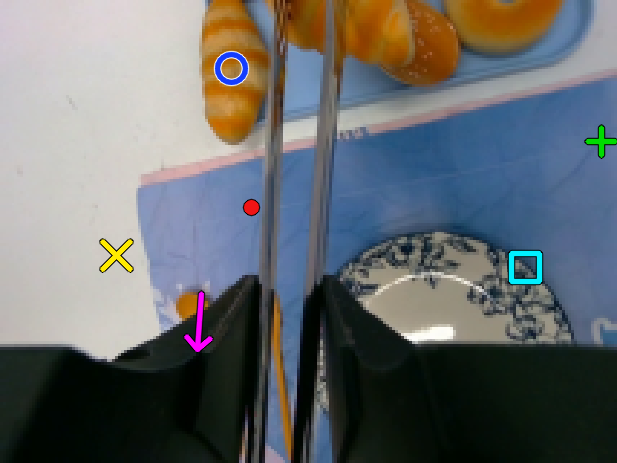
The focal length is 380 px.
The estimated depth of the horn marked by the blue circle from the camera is 12.2 inches.
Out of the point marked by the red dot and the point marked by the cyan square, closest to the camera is the point marked by the cyan square.
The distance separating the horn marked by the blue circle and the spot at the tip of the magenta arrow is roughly 11.4 inches.
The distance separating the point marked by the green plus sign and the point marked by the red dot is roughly 11.6 inches.
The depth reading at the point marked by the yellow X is 16.2 inches.
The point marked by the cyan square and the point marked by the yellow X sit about 15.7 inches from each other.
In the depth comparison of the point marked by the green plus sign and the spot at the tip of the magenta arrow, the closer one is the spot at the tip of the magenta arrow.
